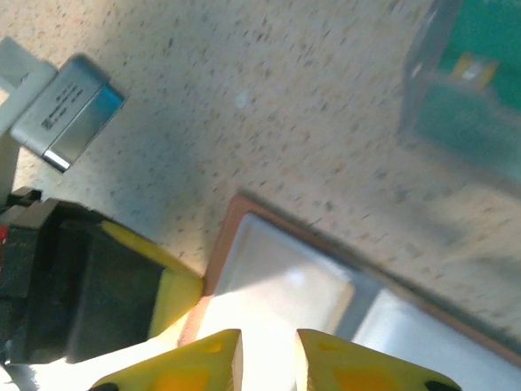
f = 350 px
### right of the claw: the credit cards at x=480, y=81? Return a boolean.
true

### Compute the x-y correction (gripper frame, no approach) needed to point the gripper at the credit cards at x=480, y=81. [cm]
right 6.4 cm, up 6.3 cm

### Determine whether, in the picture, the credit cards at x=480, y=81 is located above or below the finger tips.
above

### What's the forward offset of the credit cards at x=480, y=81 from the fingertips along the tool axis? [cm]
4.5 cm

